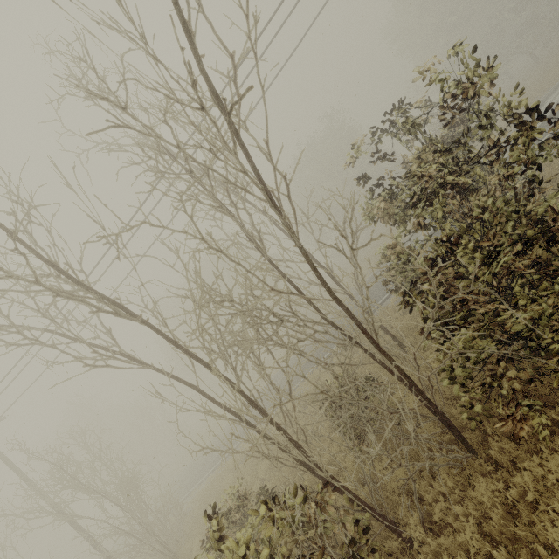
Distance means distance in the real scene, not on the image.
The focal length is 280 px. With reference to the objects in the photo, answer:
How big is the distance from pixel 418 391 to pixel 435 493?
2330 millimetres

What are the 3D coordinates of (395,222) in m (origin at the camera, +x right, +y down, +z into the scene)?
(2.97, -1.47, 7.17)

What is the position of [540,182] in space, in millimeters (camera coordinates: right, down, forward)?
(3403, -1271, 3648)

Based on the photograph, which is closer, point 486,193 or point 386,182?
point 486,193

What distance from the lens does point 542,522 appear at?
400 centimetres

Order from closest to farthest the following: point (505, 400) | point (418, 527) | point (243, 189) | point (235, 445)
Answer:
point (243, 189) → point (418, 527) → point (505, 400) → point (235, 445)

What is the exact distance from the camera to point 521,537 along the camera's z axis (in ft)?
13.5

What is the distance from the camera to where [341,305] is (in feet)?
14.6

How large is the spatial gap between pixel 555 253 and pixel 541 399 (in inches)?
122

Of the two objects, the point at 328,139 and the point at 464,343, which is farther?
the point at 328,139

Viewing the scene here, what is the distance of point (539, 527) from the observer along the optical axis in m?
3.90

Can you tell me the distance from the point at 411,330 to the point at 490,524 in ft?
20.2

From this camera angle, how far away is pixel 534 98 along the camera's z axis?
21.6m

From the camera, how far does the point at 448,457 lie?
4.58m

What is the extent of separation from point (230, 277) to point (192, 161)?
1354 inches

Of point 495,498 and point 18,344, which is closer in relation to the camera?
point 495,498

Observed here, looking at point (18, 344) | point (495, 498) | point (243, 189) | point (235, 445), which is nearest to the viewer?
point (243, 189)

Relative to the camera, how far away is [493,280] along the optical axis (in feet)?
14.6

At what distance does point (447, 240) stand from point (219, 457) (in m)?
22.1
